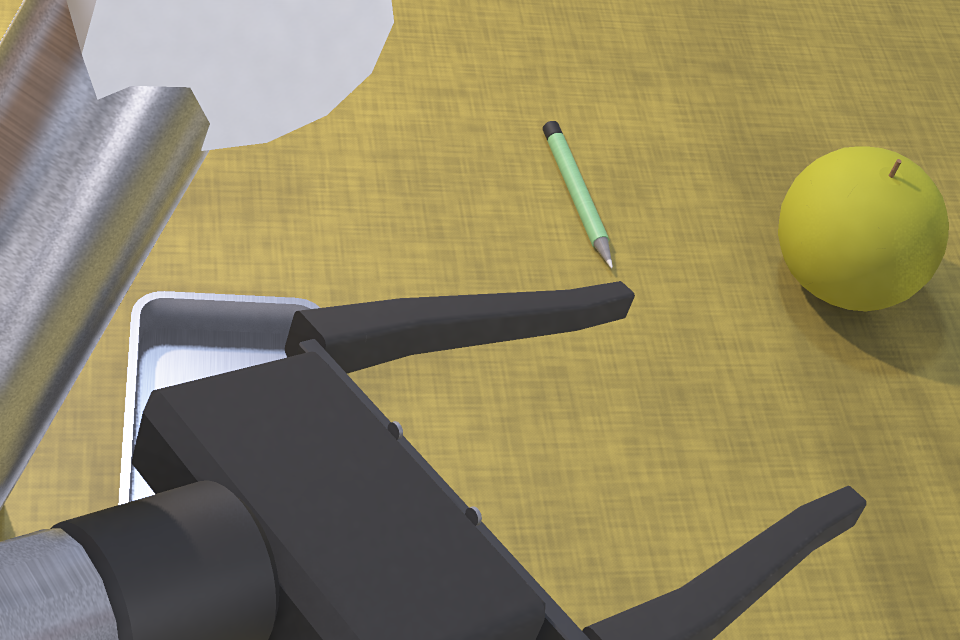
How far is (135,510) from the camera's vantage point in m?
0.358

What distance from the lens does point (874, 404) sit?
2.539 ft

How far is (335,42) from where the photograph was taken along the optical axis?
0.281 m

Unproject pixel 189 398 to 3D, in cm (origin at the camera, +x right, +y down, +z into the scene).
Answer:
(-7.3, 2.0, 40.3)

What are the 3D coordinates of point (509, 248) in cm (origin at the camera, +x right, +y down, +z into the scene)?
(1.5, -3.5, 79.5)

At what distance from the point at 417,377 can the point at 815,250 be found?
0.201 meters

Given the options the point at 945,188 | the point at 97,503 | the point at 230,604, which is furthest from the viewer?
the point at 945,188

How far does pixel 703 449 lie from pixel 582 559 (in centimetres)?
8.8

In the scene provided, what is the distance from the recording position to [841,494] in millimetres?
465

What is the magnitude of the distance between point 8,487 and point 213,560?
6.4 centimetres

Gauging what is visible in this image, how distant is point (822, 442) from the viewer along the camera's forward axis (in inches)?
29.66

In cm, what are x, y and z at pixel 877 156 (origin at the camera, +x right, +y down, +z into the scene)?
(19.2, -7.9, 77.5)

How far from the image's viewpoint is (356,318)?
0.460 metres

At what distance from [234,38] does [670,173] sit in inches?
23.41

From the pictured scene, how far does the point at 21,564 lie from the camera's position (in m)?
0.334

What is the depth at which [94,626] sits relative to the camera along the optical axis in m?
0.334

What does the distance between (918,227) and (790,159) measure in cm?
12.9

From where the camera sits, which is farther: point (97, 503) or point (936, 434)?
point (936, 434)

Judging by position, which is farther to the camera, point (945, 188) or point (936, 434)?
point (945, 188)

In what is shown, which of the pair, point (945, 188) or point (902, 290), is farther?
point (945, 188)

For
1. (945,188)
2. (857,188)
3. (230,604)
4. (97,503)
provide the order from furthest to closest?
(945,188) → (857,188) → (97,503) → (230,604)

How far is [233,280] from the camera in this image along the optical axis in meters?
0.751

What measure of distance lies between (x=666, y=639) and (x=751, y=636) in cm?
30.2
